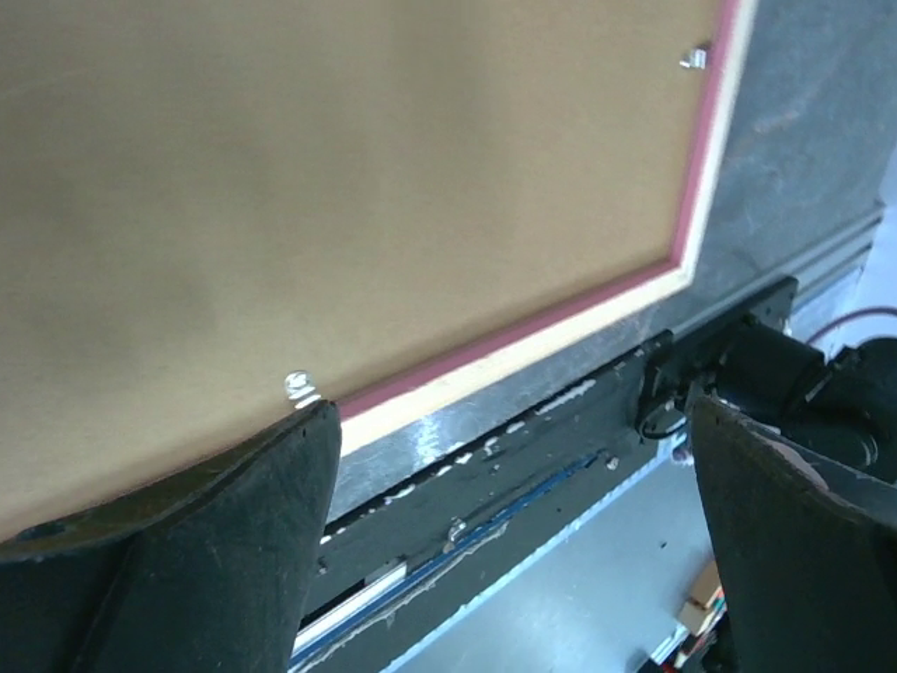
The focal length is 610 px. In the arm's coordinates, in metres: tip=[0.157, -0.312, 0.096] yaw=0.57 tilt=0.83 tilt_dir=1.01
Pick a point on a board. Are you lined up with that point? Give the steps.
Board: pixel (369, 192)
Spot straight below the gripper: (338, 300)
Offset right in the image ~ 0.014 m
Offset up in the image ~ 0.034 m
Image right, in the arm's axes = (cos(yaw), sin(yaw)) = (cos(0.57), sin(0.57)) = (0.842, 0.540)
Image up, in the arm's axes = (-sin(yaw), cos(yaw)) = (-0.540, 0.842)
Move = offset right * image right + offset up * image up = 0.014 * (0.842, 0.540) + 0.034 * (-0.540, 0.842) = (-0.007, 0.036) m
Target = tip + move = (0.157, -0.312) + (-0.007, 0.036) = (0.150, -0.276) m
Distance to move = sqrt((-0.007)**2 + 0.036**2) = 0.037 m
Lined up (within 0.02 m)? 0.037 >= 0.02, so no
